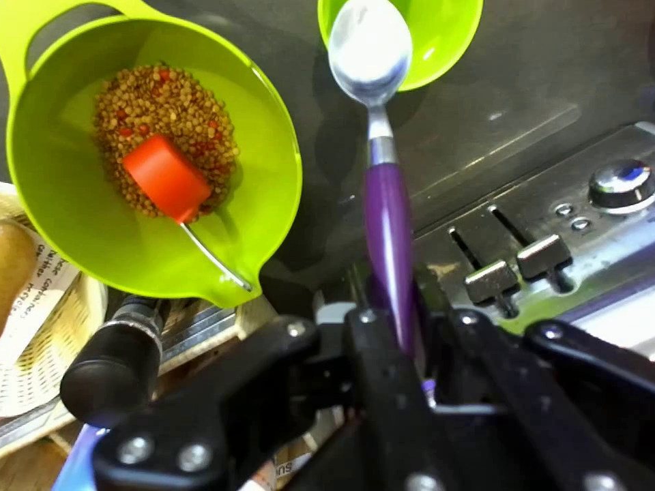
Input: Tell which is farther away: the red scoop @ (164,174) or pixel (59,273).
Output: Pixel (59,273).
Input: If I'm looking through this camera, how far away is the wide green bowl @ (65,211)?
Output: 34.6 centimeters.
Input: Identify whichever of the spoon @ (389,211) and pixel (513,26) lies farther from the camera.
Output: Pixel (513,26).
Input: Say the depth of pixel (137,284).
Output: 35.2 centimeters.
